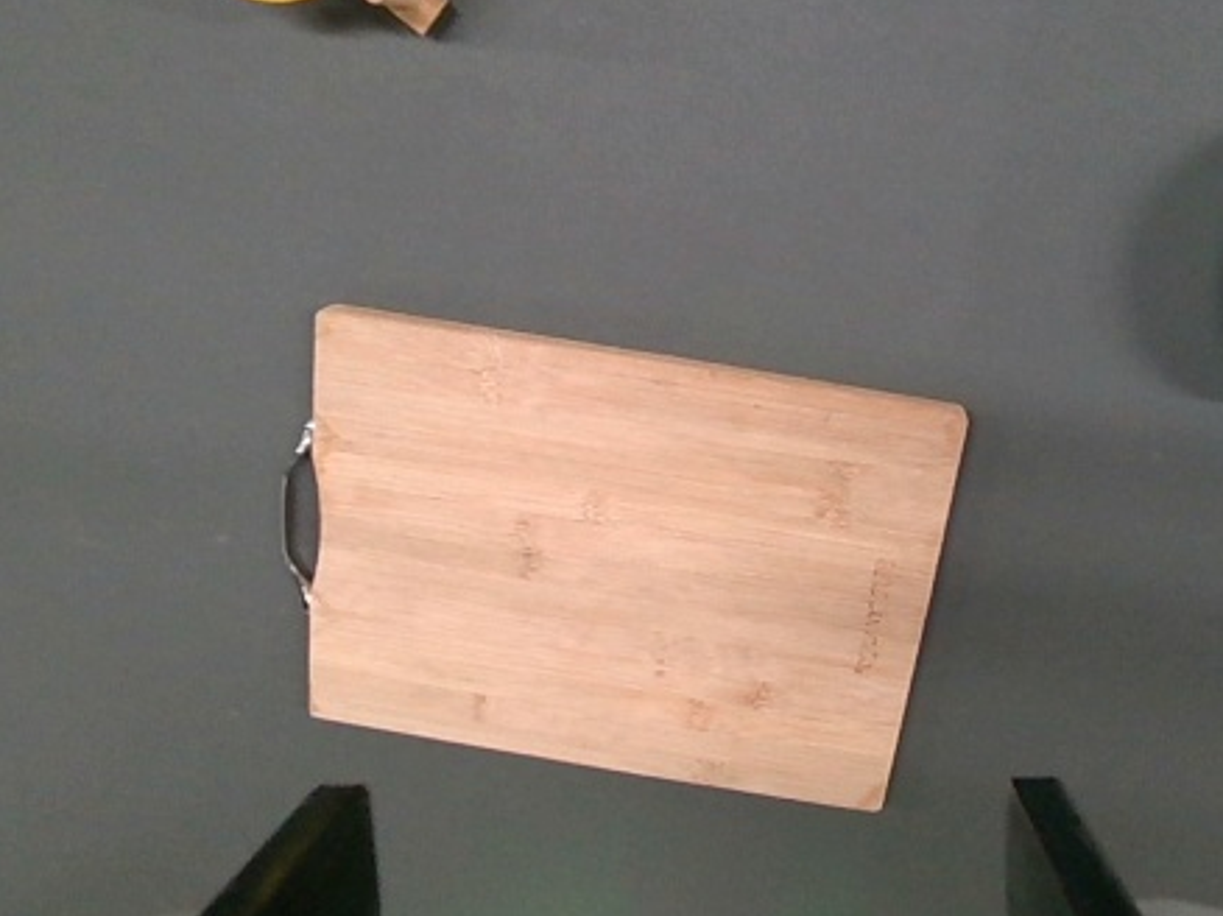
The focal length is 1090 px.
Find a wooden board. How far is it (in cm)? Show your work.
Location: (601, 557)
Edges: (322, 510), (926, 610)
Span in the image = sqrt((926 - 322)**2 + (610 - 510)**2) = 612 px
Real span ~ 32.5 cm
Distance from the camera = focal length * real span / span in the image = 1090 * 32.5 / 612 = 57.9 cm
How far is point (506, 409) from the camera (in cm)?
55.0
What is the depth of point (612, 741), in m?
0.608
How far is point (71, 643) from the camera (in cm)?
62.0
